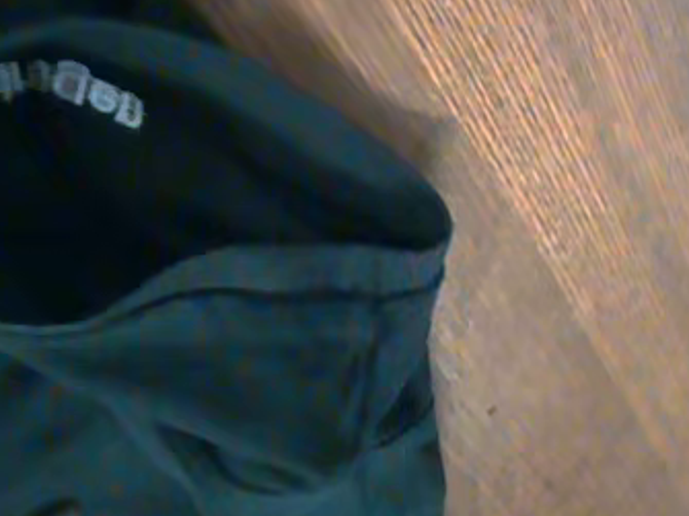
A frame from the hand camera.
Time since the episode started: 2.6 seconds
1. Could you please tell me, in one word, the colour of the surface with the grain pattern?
Brown
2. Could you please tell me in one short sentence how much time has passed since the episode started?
It has been 2.6 seconds since the episode started.
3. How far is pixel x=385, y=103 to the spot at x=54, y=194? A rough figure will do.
9 cm
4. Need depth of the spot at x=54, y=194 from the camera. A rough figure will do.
16 cm
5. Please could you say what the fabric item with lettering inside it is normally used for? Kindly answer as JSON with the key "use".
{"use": "wearing as clothing"}
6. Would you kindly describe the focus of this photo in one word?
Blurry
